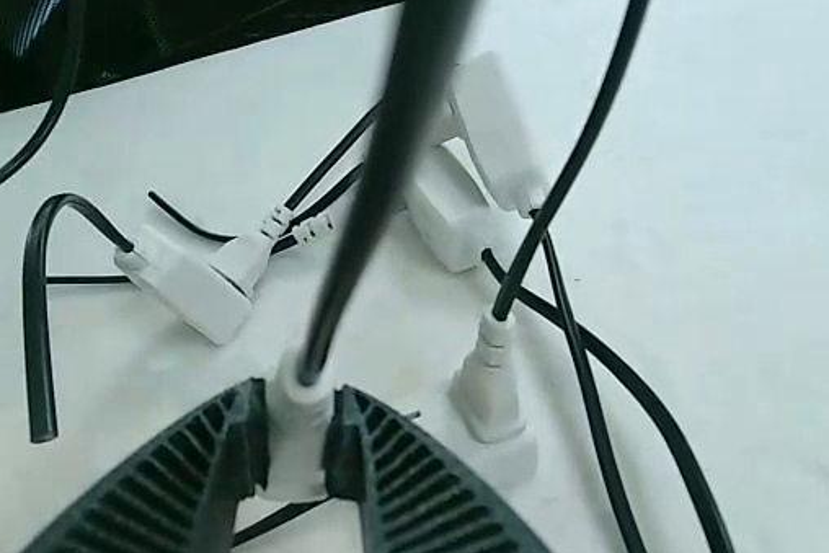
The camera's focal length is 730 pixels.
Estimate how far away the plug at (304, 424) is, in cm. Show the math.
Real size ≈ 1.1 cm
Opposite edges: (268, 423), (329, 425)
Apparent size = √((329 - 268)² + (425 - 423)²) = 61 px
Depth = focal length × real size / apparent size = 730 × 1.1 / 61 = 13.2 cm
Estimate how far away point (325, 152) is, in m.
0.341
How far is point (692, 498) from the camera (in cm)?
19.5
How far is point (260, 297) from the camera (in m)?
0.292
